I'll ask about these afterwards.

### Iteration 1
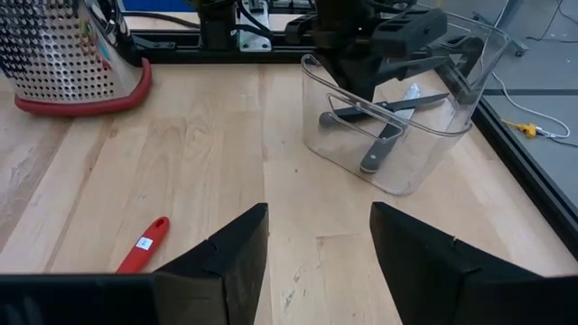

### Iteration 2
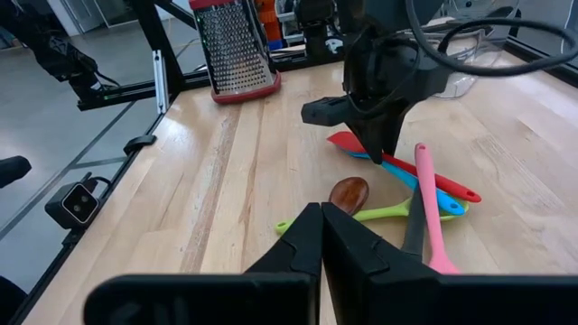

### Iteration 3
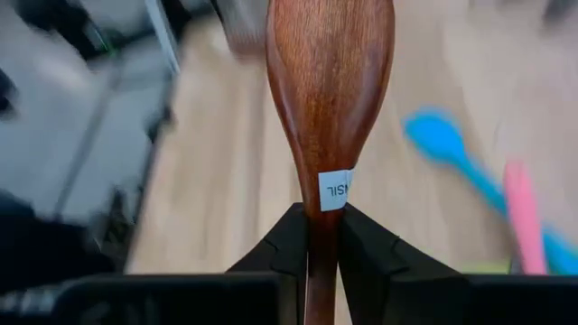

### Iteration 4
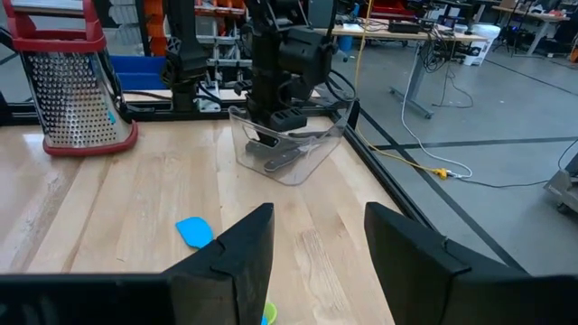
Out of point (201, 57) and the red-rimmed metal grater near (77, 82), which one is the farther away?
point (201, 57)
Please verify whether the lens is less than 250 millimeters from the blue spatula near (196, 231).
no
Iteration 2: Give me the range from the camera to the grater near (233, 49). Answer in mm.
582
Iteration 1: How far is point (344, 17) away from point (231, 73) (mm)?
243
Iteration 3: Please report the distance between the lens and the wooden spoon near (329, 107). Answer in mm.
82
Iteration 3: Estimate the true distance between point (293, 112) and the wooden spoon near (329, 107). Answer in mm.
10
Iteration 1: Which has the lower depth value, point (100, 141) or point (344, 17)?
point (344, 17)
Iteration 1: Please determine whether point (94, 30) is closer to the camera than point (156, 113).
yes
